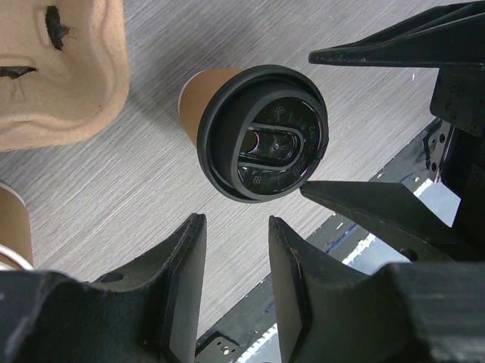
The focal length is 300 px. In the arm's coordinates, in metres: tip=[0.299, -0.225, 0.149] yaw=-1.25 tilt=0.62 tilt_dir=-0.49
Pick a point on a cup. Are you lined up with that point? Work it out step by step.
Cup: at (16, 242)
Going straight down, the gripper lands at: (165, 141)
Gap right in the picture ≈ -0.104 m
Gap up in the picture ≈ -0.017 m
Picture right, in the arm's axes = (cos(yaw), sin(yaw)) = (cos(-1.25), sin(-1.25)) = (0.315, -0.949)
Picture up, in the arm's axes = (-sin(yaw), cos(yaw)) = (0.949, 0.315)
Move = gap right * picture right + gap up * picture up = -0.104 * (0.315, -0.949) + (-0.017) * (0.949, 0.315) = (-0.049, 0.093) m
New position = tip + move = (0.299, -0.225) + (-0.049, 0.093) = (0.250, -0.132) m
Length of the move = sqrt((-0.049)^2 + 0.093^2) = 0.105 m
Lined up (within 0.02 m)? 0.105 >= 0.02, so no
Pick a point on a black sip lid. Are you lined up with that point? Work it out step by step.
Black sip lid: at (263, 134)
Going straight down, the gripper lands at: (165, 141)
Gap right in the picture ≈ 0.033 m
Gap up in the picture ≈ 0.031 m
Picture right, in the arm's axes = (cos(yaw), sin(yaw)) = (cos(-1.25), sin(-1.25)) = (0.315, -0.949)
Picture up, in the arm's axes = (-sin(yaw), cos(yaw)) = (0.949, 0.315)
Move = gap right * picture right + gap up * picture up = 0.033 * (0.315, -0.949) + 0.031 * (0.949, 0.315) = (0.040, -0.022) m
New position = tip + move = (0.299, -0.225) + (0.040, -0.022) = (0.339, -0.247) m
Length of the move = sqrt(0.040^2 + (-0.022)^2) = 0.046 m
Lined up (within 0.02 m)? 0.046 >= 0.02, so no
